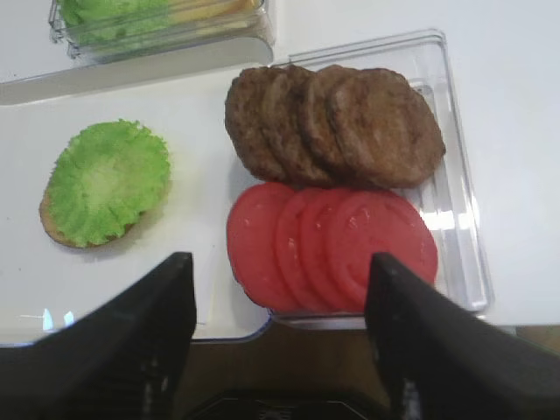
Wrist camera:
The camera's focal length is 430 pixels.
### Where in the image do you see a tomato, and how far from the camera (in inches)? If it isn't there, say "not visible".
(332, 249), 10.8 inches

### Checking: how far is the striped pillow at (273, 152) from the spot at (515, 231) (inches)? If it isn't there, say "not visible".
not visible

